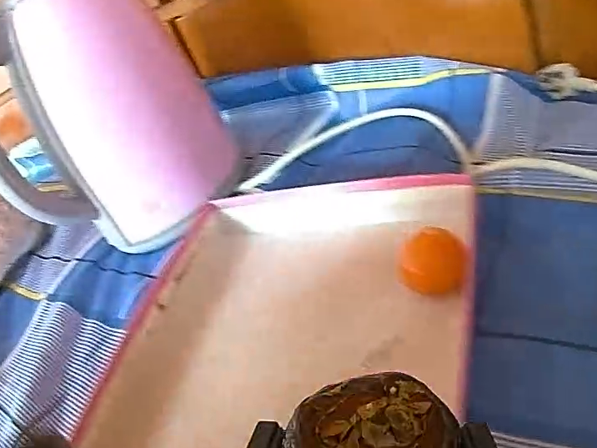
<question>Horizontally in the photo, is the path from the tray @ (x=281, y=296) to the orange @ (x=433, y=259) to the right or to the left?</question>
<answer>Right.</answer>
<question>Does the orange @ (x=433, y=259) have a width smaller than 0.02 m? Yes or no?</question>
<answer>No.</answer>
